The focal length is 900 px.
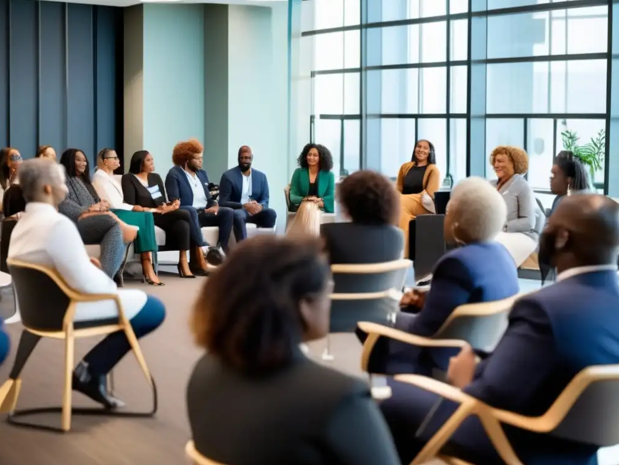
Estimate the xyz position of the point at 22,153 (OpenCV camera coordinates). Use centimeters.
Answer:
(-443, -122, 1394)

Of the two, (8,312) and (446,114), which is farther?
(446,114)

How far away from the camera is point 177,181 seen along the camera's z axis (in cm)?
996

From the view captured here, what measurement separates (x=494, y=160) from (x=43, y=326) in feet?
15.1

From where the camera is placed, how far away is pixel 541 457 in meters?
2.60

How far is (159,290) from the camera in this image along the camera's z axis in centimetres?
877

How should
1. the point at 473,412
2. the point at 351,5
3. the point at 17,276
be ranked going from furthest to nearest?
1. the point at 351,5
2. the point at 17,276
3. the point at 473,412

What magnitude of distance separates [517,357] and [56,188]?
278 cm

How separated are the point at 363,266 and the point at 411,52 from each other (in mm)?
8508

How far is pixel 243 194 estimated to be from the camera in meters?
10.6

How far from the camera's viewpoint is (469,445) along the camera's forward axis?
273 centimetres

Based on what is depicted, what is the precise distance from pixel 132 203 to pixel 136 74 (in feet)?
17.5

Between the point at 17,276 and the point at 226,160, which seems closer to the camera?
the point at 17,276

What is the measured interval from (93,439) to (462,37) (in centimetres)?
905

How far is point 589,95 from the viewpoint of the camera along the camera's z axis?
10.7 meters

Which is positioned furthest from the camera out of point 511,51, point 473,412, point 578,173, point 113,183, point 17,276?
point 511,51

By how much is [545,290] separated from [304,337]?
1052 millimetres

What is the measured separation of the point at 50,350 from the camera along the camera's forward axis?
20.7ft

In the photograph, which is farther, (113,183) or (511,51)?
(511,51)

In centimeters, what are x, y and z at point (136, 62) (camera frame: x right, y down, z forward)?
(-273, -268, 1425)

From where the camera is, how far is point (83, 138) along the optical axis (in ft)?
47.3

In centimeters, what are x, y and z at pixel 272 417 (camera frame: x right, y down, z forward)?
(-7, 33, 163)

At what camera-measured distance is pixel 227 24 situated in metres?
14.0
